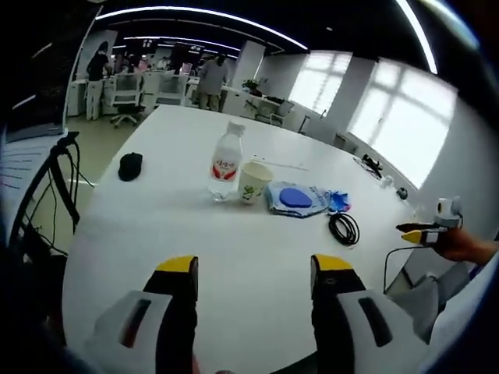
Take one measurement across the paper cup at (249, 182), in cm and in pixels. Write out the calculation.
Physical span ≈ 9.1 cm
Endpoints: (239, 198), (262, 165)
Apparent span = √((262 − 239)² + (198 − 165)²) = 40 px
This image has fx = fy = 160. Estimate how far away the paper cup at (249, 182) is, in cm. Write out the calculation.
Depth = focal length × physical span / apparent span = 160 × 9.1 / 40 = 36.4 cm
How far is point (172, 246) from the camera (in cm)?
23.7
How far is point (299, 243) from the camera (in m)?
0.34
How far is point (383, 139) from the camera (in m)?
1.96
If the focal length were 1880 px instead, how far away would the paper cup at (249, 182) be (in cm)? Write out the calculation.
Depth = focal length × physical span / apparent span = 1880 × 9.1 / 40 = 427.7 cm
